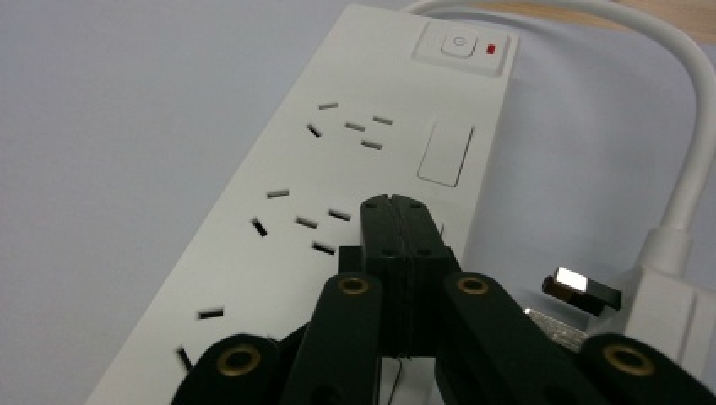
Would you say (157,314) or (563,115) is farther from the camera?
(563,115)

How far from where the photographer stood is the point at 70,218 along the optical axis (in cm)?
15.6

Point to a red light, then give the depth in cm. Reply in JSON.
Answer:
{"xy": [492, 49], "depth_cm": 15.6}

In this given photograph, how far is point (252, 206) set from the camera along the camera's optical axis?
4.93 inches

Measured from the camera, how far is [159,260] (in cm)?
14.4

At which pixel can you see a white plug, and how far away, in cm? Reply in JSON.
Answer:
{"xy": [667, 296], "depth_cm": 9.2}

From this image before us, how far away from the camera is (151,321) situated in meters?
0.107

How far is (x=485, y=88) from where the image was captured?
0.147 metres

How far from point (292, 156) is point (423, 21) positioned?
0.307ft

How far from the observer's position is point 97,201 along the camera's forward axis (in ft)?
0.524

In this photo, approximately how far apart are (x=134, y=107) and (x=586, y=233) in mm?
218

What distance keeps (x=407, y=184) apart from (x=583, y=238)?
0.240ft

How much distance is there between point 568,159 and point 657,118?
0.051 m

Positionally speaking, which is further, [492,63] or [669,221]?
[492,63]

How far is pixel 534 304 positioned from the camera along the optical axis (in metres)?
0.128

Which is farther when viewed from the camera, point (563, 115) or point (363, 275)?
point (563, 115)

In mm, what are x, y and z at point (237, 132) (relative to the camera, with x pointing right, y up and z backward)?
(-58, 33, -176)

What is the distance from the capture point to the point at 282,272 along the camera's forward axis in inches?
4.43

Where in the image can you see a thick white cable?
(696,159)

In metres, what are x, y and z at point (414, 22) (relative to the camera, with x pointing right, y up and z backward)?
(0.027, 0.084, -0.171)

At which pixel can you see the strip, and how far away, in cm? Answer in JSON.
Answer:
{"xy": [338, 159], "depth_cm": 13.3}
